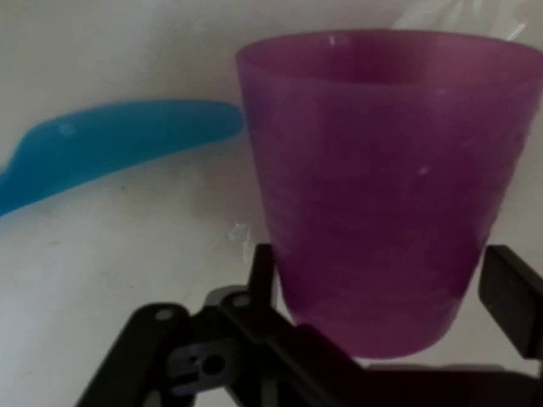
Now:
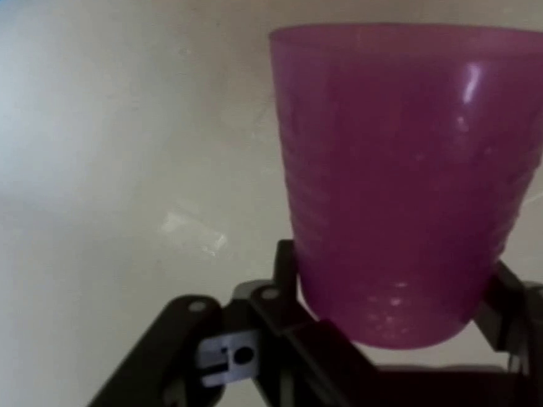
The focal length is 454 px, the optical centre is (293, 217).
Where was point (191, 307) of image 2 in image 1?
on the gripper
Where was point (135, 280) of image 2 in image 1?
out of view
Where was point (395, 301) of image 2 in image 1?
moved
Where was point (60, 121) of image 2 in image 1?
out of view
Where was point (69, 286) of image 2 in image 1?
out of view
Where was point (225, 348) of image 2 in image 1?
on the gripper
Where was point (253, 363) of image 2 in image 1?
on the gripper
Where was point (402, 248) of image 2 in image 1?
moved
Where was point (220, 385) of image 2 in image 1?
on the gripper
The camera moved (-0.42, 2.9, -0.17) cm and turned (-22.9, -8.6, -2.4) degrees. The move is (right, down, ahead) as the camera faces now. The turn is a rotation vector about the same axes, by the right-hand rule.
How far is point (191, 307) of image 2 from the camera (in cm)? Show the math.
Same point in image 1: it moves with the camera, so can't triangulate
Depth ≈ 11.3 cm
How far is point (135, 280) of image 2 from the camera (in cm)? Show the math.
Same point in image 1: out of view, so can't triangulate
Depth ≈ 24.5 cm
